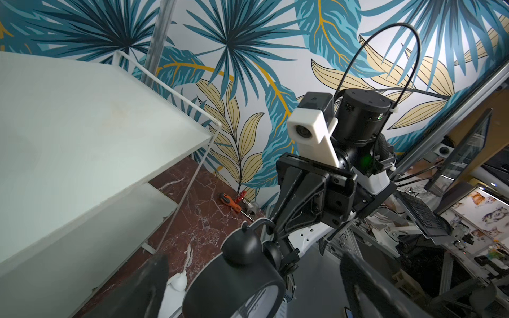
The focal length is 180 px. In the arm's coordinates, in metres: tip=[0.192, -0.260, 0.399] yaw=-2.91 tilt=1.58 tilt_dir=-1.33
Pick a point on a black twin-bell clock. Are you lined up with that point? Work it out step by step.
Black twin-bell clock: pixel (233, 289)
Going straight down, the gripper lands at: (209, 311)
Offset right in the picture ≈ 0.014 m
Offset up in the picture ≈ 0.016 m
Picture right, in the arm's axes = (cos(yaw), sin(yaw)) = (cos(-2.91), sin(-2.91)) = (-0.973, -0.230)
Picture up, in the arm's axes = (-sin(yaw), cos(yaw)) = (0.230, -0.973)
Move = offset right × picture right + offset up × picture up = 0.014 × (-0.973, -0.230) + 0.016 × (0.230, -0.973) = (-0.010, -0.019) m
New position = tip + move = (0.192, -0.260) + (-0.010, -0.019) = (0.182, -0.279) m
Length of the move = √((-0.010)² + (-0.019)²) = 0.021 m
Lined up (within 0.02 m)? 0.021 ≥ 0.02, so no
